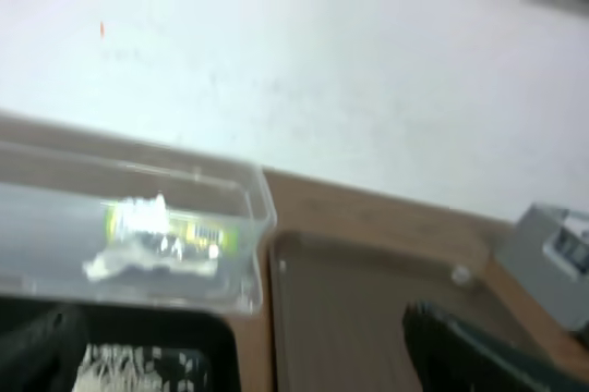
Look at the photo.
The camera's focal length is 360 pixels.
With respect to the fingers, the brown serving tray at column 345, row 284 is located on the right.
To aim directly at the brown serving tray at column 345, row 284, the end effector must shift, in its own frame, down.
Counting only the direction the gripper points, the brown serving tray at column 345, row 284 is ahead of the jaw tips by 0.254 metres.
